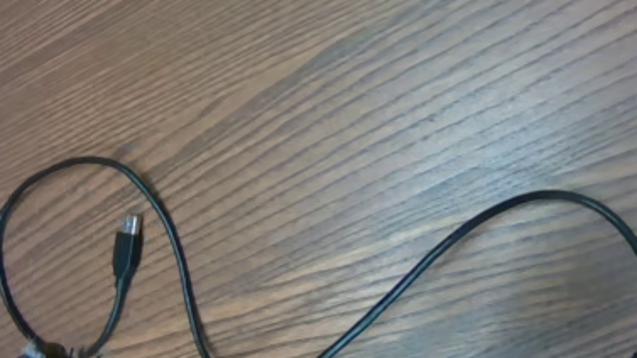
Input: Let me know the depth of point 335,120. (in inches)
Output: 13.0 inches.
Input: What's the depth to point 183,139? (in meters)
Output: 0.364 meters.
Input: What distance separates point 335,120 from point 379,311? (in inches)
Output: 4.5 inches.
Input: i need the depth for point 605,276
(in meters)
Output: 0.273 meters.
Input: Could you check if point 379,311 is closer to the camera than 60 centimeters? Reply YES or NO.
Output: YES.
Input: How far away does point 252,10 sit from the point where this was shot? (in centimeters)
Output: 35.3 centimeters.
